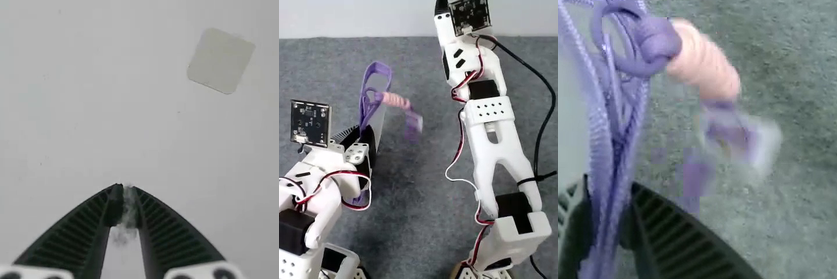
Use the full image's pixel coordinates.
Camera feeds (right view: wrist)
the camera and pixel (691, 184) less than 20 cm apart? No.
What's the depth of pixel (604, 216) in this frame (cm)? About 12.6 cm.
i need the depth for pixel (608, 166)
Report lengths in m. About 0.127 m.
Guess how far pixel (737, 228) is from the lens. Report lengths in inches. About 14.2 in.
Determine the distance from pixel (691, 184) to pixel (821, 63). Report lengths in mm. About 220 mm.
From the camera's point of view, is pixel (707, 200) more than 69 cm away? No.
